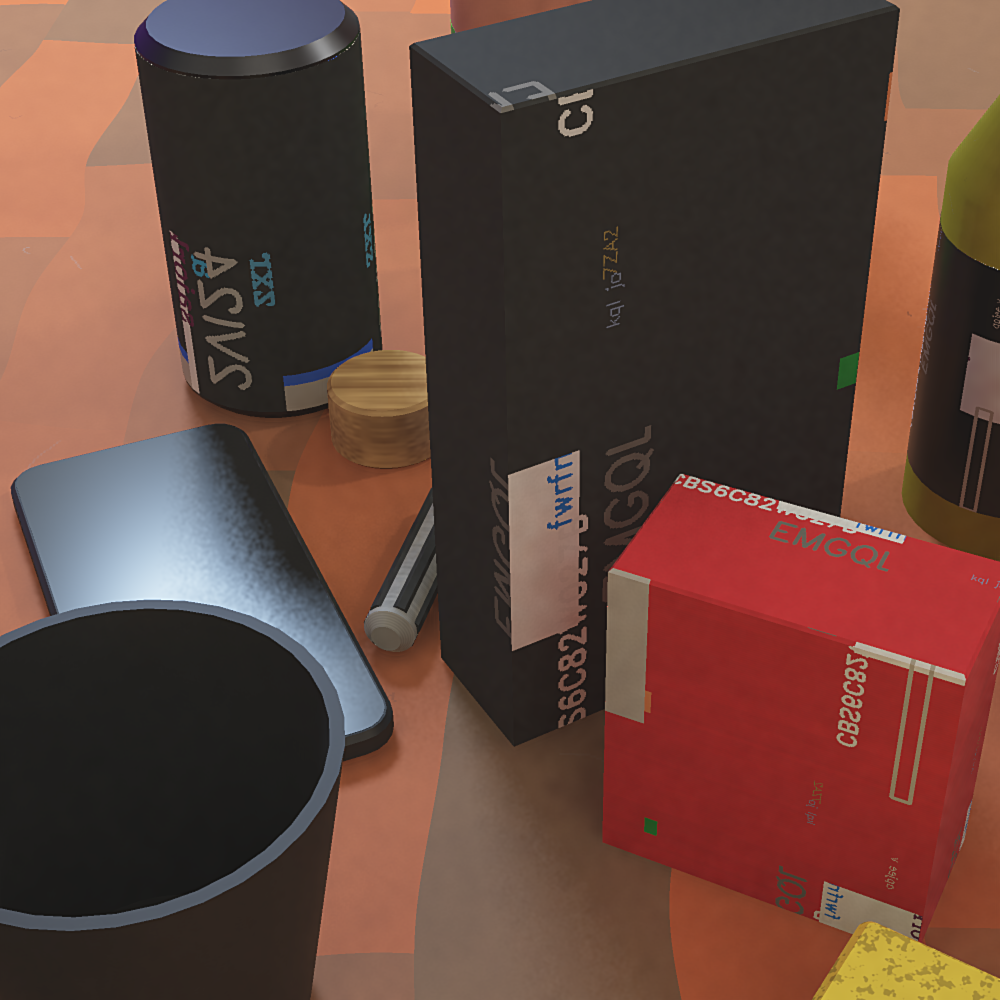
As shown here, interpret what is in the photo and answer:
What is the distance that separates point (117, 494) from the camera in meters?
0.53

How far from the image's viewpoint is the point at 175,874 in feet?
1.35

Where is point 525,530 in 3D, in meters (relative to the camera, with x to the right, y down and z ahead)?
(0.006, 0.007, 0.416)

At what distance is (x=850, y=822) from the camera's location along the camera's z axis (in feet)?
1.27

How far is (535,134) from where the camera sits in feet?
1.18

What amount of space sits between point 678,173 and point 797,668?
0.352ft

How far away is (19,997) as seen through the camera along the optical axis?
335 mm

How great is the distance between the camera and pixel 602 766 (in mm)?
450

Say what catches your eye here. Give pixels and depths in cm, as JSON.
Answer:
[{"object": "can", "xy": [262, 195], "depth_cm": 52.5}]

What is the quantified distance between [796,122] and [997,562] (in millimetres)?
104

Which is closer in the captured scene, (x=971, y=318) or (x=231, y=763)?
(x=231, y=763)

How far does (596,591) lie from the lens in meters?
0.44

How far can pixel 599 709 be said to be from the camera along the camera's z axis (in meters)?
0.46

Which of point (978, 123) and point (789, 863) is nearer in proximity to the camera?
point (789, 863)

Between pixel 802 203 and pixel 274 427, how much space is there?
0.728 ft

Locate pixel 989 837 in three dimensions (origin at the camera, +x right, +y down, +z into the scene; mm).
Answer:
(116, 80, 428)

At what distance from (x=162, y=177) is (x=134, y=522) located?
0.10 m
